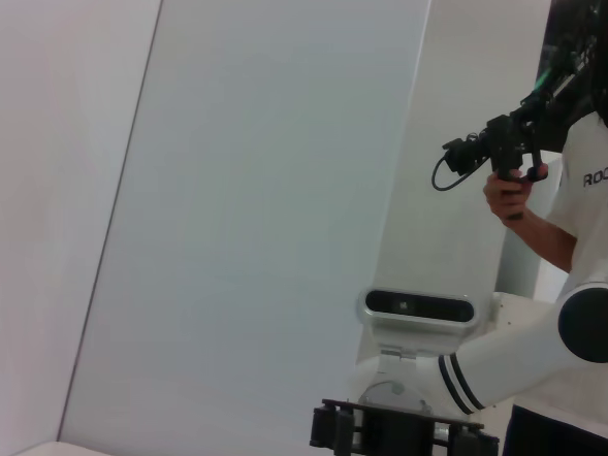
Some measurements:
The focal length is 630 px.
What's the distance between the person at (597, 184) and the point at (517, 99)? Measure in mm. Looks like 887 mm.
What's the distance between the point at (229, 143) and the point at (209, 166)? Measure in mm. Looks like 44 mm.
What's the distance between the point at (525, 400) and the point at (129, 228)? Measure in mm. Looks like 774 mm.
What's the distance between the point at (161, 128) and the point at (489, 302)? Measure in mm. Looks like 1265 mm.
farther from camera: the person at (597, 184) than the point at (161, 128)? Yes
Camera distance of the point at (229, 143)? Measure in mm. 900 mm, roughly.
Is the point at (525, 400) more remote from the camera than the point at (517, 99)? No
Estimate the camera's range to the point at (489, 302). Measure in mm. I'd estimate 1858 mm.
